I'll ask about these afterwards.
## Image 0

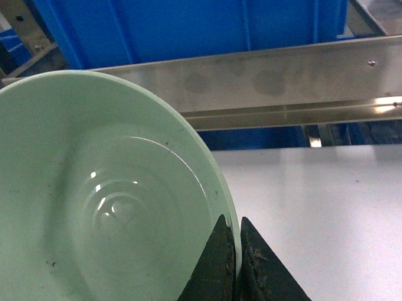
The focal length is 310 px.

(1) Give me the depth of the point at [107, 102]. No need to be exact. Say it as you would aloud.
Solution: Twelve centimetres.
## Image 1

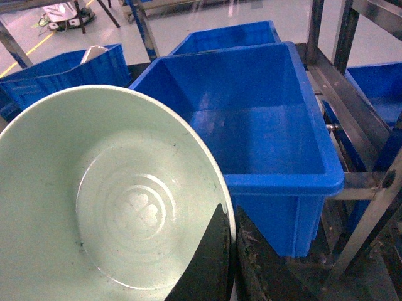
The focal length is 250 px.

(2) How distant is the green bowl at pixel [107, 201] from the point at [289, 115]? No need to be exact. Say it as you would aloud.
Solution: Fifty-one centimetres.
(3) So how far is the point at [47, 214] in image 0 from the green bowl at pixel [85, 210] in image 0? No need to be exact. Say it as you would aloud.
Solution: Two centimetres.
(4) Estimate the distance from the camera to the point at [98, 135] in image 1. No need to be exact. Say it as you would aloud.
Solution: Thirteen centimetres.
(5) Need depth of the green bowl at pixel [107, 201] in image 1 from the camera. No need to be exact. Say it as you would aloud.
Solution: Fourteen centimetres.
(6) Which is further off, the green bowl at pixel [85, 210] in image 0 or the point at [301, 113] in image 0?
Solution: The point at [301, 113] in image 0.
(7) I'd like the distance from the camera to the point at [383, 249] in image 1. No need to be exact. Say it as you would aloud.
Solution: Seventy-one centimetres.
